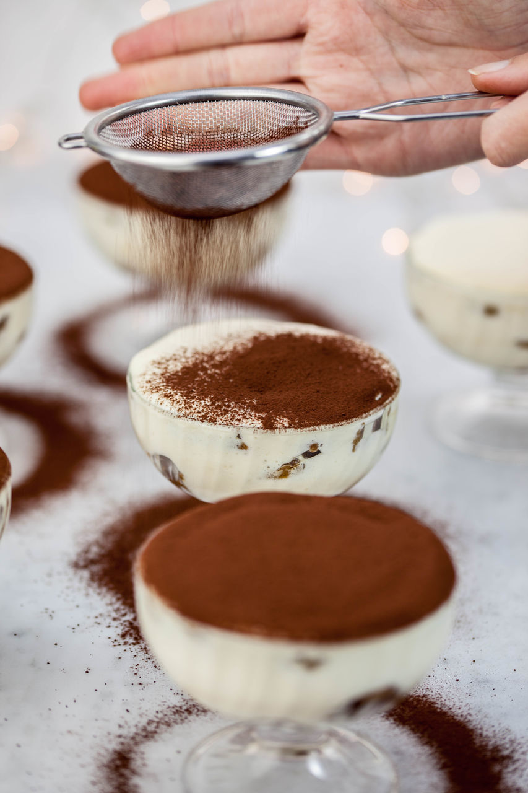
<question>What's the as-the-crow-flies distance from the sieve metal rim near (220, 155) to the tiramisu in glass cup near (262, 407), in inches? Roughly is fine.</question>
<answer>3 inches</answer>
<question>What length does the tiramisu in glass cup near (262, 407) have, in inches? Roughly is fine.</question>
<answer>3 inches</answer>
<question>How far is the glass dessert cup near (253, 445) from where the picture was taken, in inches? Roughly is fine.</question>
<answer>16 inches</answer>
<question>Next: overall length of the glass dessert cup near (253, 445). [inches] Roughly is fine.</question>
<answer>3 inches</answer>
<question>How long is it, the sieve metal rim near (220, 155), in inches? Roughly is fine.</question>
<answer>3 inches</answer>
